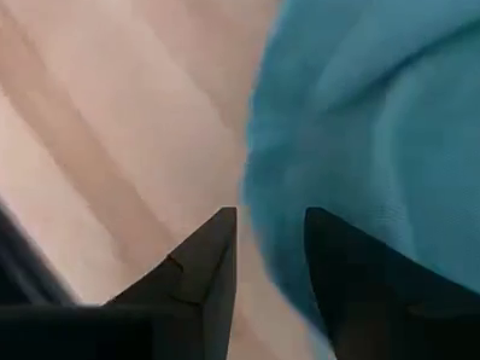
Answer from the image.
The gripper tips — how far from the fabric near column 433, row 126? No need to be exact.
5 cm
